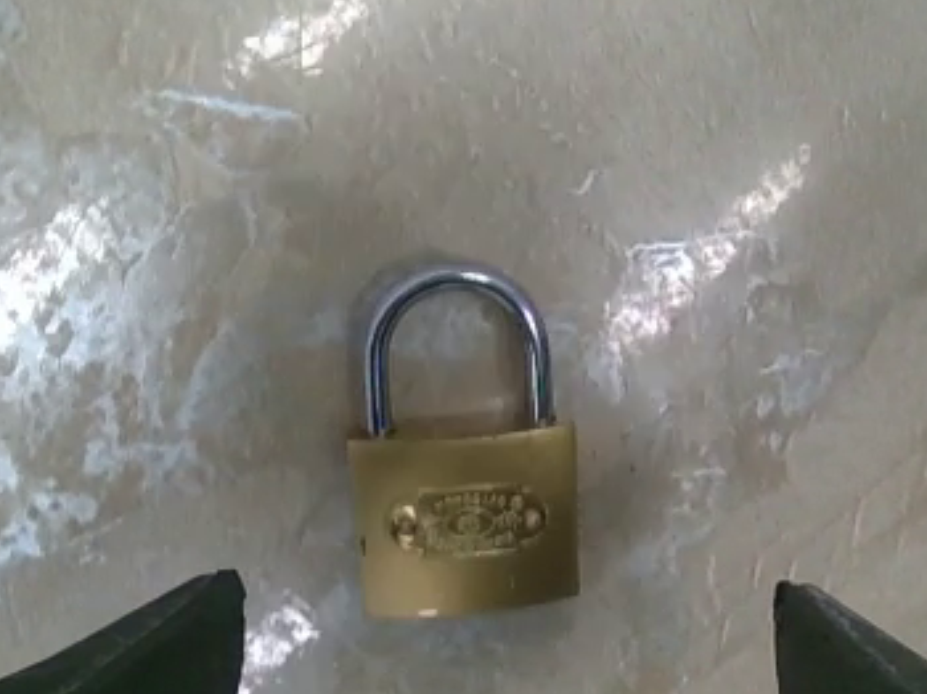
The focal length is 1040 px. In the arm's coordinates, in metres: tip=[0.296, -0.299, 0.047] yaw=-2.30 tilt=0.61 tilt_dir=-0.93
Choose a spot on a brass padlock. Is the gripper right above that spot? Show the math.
Brass padlock: pixel (467, 517)
Spot straight below the gripper: (492, 544)
Error right in the image ≈ -0.004 m
Error up in the image ≈ 0.004 m
Image right, in the arm's axes = (cos(yaw), sin(yaw)) = (cos(-2.30), sin(-2.30)) = (-0.666, -0.746)
Image up, in the arm's axes = (-sin(yaw), cos(yaw)) = (0.746, -0.666)
Move = error right × image right + error up × image up = -0.004 × (-0.666, -0.746) + 0.004 × (0.746, -0.666) = (0.006, 0.000) m
Goal = tip + move = (0.296, -0.299) + (0.006, 0.000) = (0.302, -0.299) m
Distance to move = √(0.006² + 0.000²) = 0.006 m
Lined up (within 0.02 m)? 0.006 < 0.02, so yes
